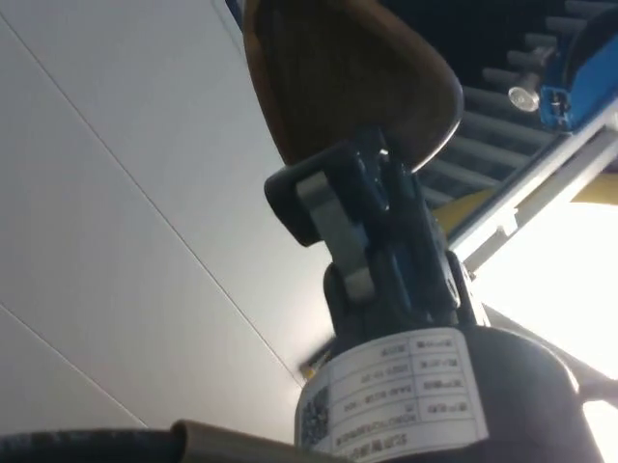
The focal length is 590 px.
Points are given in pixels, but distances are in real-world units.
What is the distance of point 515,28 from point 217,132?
1.840 m

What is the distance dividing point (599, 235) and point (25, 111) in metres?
1.446

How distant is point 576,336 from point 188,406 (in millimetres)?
1157

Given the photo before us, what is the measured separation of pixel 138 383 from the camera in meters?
1.741

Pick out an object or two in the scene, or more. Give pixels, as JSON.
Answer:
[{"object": "cup", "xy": [338, 72]}]

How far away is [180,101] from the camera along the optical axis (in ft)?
4.873

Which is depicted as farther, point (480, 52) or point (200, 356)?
point (480, 52)

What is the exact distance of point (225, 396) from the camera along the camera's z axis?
6.318 feet

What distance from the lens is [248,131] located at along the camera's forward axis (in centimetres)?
160.4

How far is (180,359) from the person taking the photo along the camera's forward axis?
1.780 metres

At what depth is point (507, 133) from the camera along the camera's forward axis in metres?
2.381

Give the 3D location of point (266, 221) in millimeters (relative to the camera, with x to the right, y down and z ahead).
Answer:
(-130, -61, 1734)

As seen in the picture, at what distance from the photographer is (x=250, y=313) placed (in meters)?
1.836

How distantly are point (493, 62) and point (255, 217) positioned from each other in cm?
171.0

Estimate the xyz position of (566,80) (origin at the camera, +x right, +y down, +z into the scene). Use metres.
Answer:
(0.735, -0.465, 1.705)

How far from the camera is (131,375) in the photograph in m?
1.719

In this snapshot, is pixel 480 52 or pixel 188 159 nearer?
pixel 188 159

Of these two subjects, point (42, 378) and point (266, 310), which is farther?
point (266, 310)
